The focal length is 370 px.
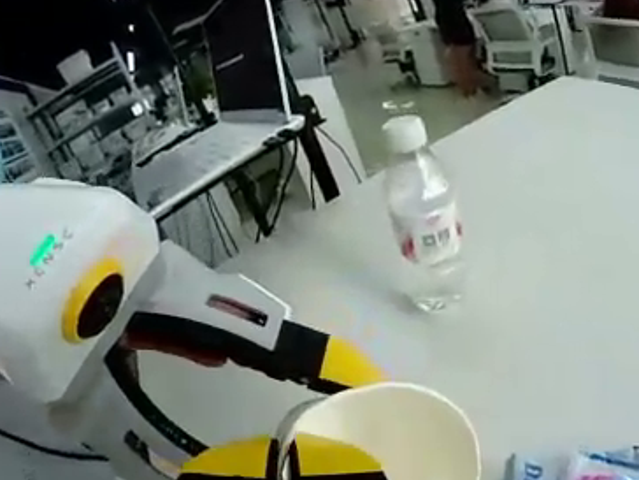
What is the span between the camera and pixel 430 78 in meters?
3.88

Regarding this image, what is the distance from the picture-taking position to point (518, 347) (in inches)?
10.39

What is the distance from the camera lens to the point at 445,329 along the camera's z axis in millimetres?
309

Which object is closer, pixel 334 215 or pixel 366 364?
pixel 366 364

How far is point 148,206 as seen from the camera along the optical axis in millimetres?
466

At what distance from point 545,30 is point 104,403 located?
3.74 metres

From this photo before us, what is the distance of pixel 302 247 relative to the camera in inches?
20.02

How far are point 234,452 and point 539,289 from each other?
0.32 meters

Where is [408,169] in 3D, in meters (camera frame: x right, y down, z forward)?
(0.066, -0.052, 0.267)

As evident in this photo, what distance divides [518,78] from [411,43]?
69.20 inches

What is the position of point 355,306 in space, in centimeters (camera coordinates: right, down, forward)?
(3.8, 6.8, 37.5)

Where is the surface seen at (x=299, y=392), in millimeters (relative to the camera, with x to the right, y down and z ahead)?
(-15, 132, 303)

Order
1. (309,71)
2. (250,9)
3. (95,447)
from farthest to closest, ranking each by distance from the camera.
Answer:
(309,71) > (250,9) > (95,447)

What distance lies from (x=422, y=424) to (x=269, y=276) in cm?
37.5

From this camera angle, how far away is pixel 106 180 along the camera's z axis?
3.99 meters

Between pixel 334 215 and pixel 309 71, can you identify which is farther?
pixel 309 71

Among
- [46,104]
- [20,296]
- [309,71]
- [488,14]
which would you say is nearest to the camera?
[20,296]

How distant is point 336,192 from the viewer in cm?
74.5

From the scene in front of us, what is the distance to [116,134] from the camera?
4075 millimetres

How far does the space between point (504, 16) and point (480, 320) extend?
2689 mm

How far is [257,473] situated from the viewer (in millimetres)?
74

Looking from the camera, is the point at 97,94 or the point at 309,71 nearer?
the point at 309,71

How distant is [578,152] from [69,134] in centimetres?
503.7
